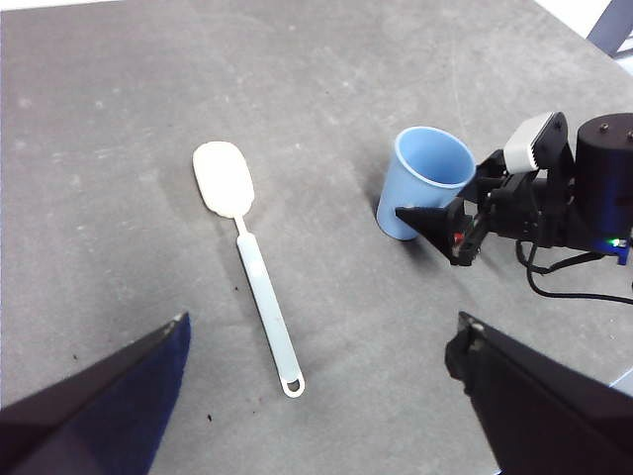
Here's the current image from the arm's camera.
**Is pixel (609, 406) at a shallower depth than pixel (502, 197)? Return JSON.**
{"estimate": true}

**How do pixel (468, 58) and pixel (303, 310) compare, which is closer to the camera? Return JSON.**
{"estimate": "pixel (303, 310)"}

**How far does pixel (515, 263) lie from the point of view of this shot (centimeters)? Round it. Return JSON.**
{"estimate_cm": 53}

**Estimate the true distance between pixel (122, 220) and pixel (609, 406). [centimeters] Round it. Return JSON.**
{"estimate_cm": 47}

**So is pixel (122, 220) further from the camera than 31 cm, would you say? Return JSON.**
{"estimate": true}

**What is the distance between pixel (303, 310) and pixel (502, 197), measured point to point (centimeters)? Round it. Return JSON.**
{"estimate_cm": 21}

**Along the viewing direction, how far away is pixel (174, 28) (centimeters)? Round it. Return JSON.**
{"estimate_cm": 68}

